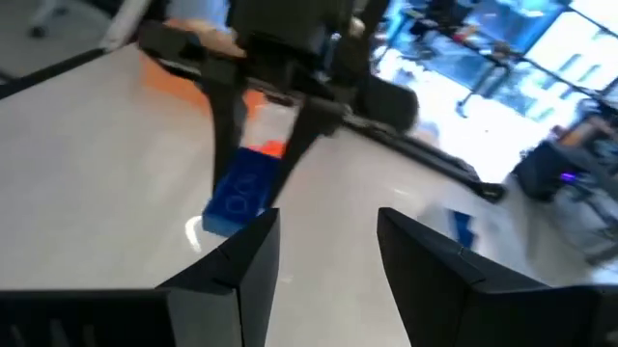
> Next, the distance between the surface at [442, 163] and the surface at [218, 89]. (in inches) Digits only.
22.8
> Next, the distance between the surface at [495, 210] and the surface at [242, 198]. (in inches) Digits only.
19.7
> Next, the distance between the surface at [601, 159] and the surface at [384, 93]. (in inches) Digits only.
159.1
